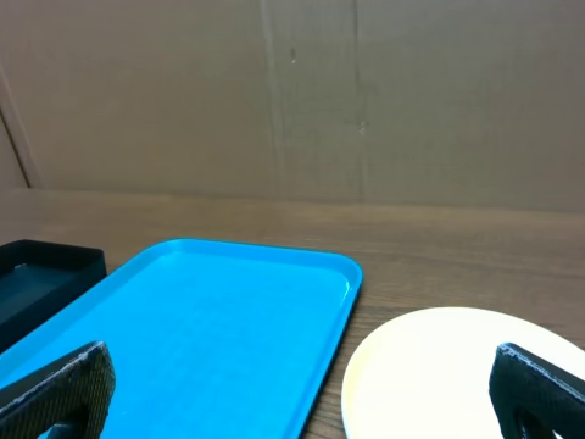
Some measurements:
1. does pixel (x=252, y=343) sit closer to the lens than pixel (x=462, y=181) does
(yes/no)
Yes
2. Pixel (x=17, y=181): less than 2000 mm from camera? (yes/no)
Yes
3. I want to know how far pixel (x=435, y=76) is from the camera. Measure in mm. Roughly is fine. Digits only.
530
